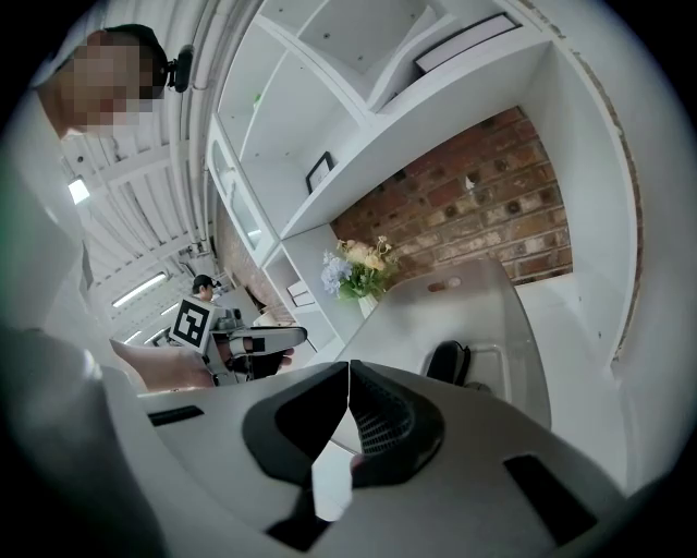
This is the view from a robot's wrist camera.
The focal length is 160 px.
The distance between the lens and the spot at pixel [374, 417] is 77 millimetres.
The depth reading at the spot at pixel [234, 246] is 1900 millimetres.
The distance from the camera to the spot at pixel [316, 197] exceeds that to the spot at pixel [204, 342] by 159 millimetres.
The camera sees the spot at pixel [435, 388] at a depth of 66 millimetres.
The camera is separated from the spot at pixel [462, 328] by 370 millimetres.
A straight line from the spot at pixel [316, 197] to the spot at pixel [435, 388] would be 360 millimetres long.
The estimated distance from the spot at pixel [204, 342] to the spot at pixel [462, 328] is 522 millimetres.
